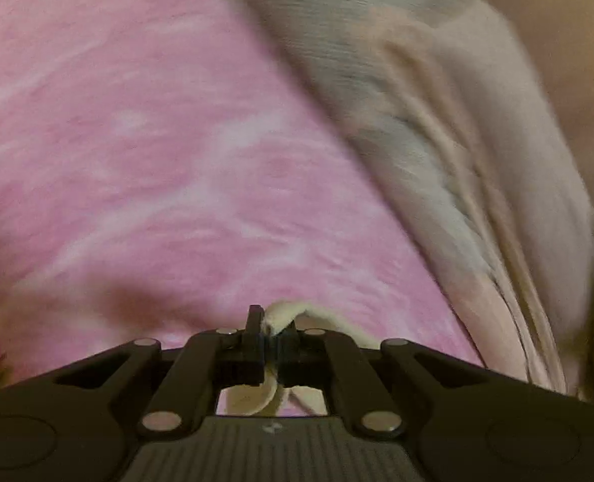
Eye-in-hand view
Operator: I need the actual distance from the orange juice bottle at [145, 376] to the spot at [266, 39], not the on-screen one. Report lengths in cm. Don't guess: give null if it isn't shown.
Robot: null
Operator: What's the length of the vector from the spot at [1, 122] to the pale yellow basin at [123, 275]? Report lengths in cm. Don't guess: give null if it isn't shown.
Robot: null
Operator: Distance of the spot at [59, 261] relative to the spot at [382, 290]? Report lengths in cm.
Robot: 33.9 cm
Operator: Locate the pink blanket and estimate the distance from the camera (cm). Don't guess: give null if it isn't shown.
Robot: [104, 129], 27.4 cm
